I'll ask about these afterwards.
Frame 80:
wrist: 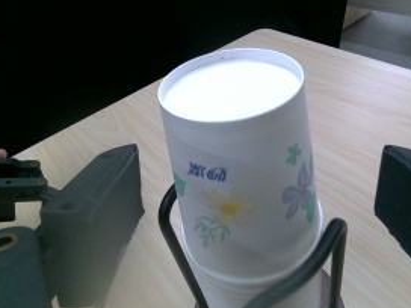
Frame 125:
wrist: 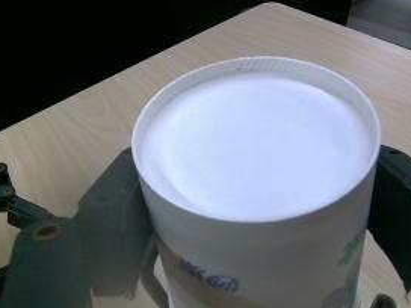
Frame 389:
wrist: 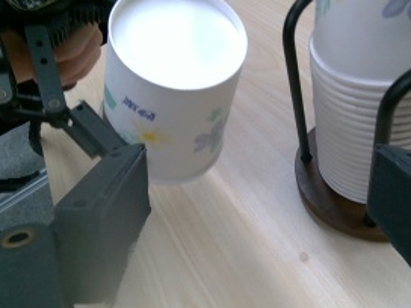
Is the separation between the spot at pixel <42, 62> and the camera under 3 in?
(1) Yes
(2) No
2

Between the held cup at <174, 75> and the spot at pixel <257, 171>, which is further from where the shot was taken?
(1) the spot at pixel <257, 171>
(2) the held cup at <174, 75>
1

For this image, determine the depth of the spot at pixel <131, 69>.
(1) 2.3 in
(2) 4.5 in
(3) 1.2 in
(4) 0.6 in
2

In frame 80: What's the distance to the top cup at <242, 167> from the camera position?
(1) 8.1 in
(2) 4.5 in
2

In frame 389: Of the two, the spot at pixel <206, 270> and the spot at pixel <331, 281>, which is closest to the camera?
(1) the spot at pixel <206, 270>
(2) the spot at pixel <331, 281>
2

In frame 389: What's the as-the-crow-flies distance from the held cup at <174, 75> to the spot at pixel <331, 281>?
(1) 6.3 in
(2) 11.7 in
1

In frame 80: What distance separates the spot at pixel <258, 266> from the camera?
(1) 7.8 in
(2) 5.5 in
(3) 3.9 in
2

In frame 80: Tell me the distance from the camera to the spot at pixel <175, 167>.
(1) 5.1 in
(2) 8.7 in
1

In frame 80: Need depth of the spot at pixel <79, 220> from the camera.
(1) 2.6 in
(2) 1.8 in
1

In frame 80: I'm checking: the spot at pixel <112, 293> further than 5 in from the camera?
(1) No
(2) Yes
2

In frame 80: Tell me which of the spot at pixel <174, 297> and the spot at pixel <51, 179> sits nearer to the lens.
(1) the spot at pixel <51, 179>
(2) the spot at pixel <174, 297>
2

